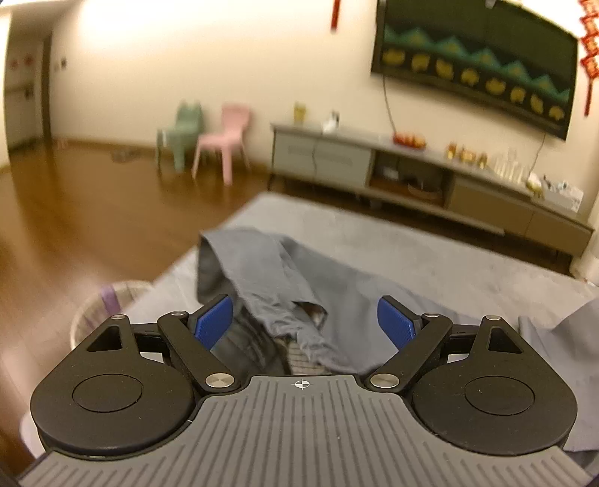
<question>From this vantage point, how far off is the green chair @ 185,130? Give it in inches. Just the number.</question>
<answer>73.0</answer>
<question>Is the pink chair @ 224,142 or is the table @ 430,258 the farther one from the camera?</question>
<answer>pink chair</answer>
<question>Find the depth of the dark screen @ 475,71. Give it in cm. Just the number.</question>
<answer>128.3</answer>
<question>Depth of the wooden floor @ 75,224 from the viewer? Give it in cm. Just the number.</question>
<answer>129.9</answer>
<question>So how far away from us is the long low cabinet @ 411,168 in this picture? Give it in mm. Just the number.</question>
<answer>1714</answer>
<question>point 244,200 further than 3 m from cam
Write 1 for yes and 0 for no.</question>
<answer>0</answer>
